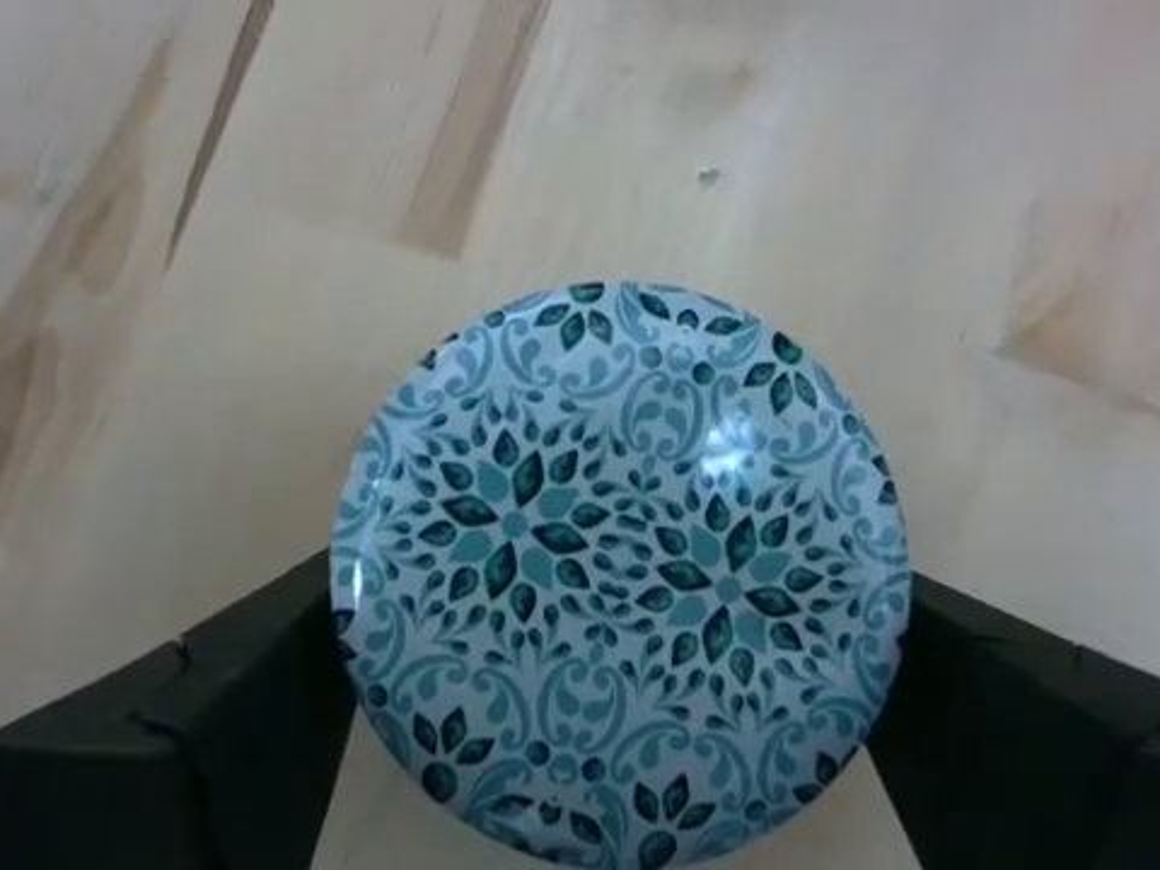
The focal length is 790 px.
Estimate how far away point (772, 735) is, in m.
0.08
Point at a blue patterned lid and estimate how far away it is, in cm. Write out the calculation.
Position in the image: (622, 557)
Edge pixels: (334, 575), (909, 575)
Size in pixels = 909 - 334 = 575 px
True size ≈ 5.9 cm
Distance from the camera = focal length × true size / size in pixels = 790 × 5.9 / 575 = 8.1 cm
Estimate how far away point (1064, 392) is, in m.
0.13
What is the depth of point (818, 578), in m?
0.08
